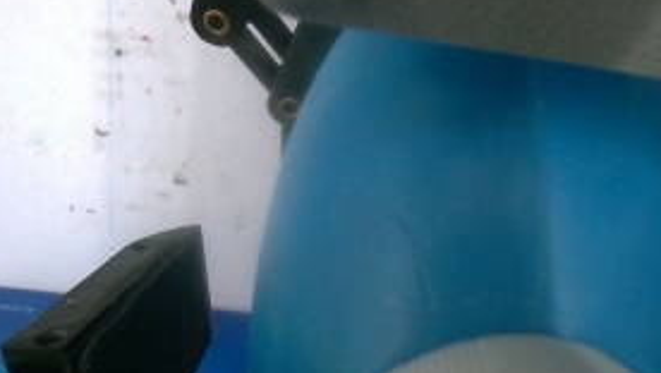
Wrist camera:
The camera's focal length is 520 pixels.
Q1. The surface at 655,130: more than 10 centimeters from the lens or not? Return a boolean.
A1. false

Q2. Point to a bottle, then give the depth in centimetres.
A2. 475,202, 6.1 centimeters

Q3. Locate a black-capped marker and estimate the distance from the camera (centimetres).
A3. not visible

